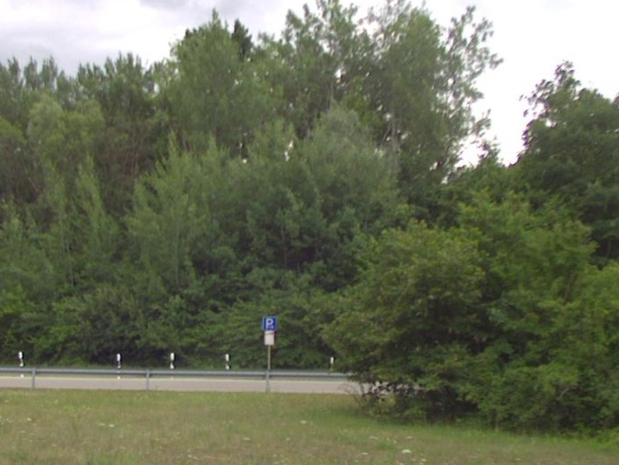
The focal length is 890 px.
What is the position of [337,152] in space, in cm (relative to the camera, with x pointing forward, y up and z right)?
(4449, 370, 120)

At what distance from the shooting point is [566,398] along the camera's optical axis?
1778 cm

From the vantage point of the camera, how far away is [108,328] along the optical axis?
147 ft

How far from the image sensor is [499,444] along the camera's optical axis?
653 inches

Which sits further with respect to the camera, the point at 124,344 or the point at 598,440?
the point at 124,344

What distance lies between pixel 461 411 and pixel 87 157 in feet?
127

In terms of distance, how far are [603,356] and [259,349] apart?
25.7 m

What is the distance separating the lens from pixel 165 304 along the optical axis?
44.9m

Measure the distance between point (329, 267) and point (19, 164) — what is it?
30.6m

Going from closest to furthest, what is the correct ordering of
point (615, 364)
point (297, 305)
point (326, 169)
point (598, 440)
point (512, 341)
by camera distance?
1. point (598, 440)
2. point (615, 364)
3. point (512, 341)
4. point (297, 305)
5. point (326, 169)

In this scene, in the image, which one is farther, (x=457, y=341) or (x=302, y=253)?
(x=302, y=253)

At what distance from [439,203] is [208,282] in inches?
521

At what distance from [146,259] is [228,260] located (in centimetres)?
499

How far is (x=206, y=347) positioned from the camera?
43516mm

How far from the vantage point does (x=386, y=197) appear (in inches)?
1790

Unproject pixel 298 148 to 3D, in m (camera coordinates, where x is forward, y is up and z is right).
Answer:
(45.21, 3.98, -0.67)

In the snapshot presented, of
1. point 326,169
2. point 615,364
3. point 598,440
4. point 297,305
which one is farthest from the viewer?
point 326,169

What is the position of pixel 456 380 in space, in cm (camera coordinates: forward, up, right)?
(2141, -334, 333)

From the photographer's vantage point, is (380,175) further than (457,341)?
Yes

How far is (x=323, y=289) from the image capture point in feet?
148

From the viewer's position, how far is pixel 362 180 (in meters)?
45.8

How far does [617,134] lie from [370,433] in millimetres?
30880

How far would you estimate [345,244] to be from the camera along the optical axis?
44005 millimetres
